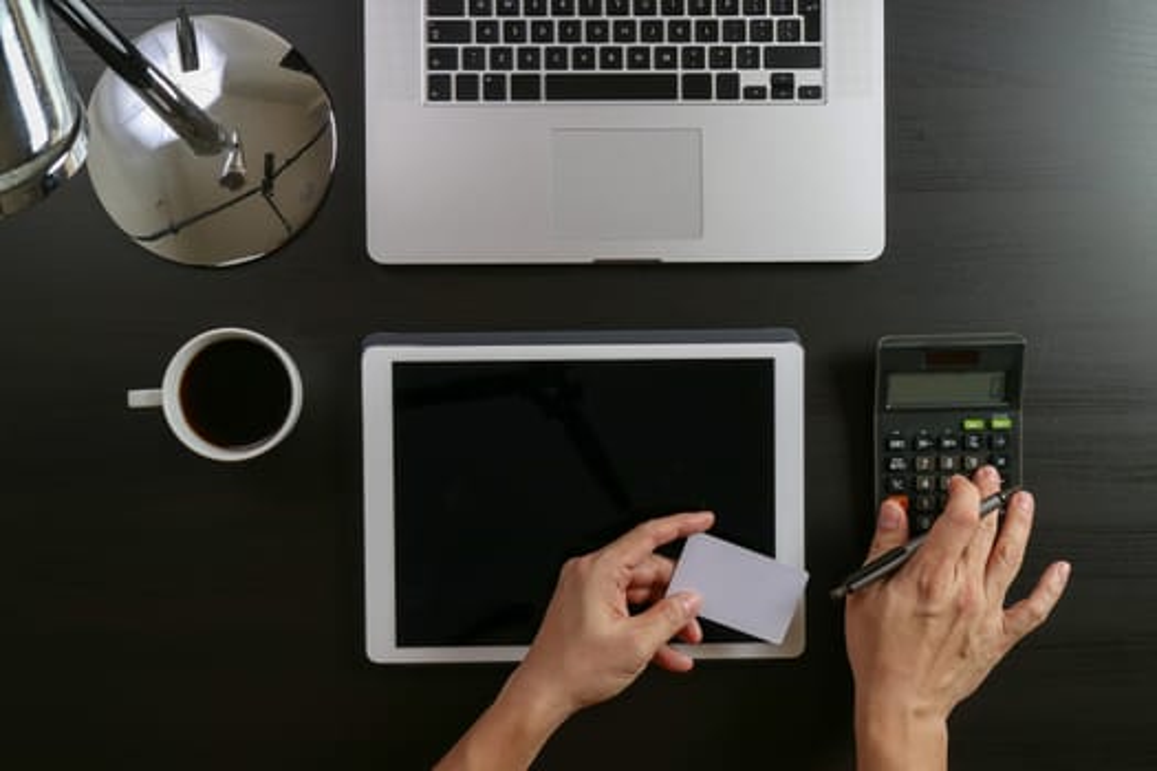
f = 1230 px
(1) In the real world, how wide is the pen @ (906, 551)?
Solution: approx. 0.9 cm
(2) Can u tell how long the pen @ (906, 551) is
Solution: approx. 14.7 cm
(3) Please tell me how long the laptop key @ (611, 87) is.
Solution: approx. 8.8 cm
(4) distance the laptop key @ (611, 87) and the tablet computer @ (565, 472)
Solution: approx. 26.3 cm
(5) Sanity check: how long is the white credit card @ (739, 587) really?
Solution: approx. 8.7 cm
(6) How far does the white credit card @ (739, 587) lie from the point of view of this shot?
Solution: approx. 84.3 cm
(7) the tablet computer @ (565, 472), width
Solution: approx. 30.8 cm
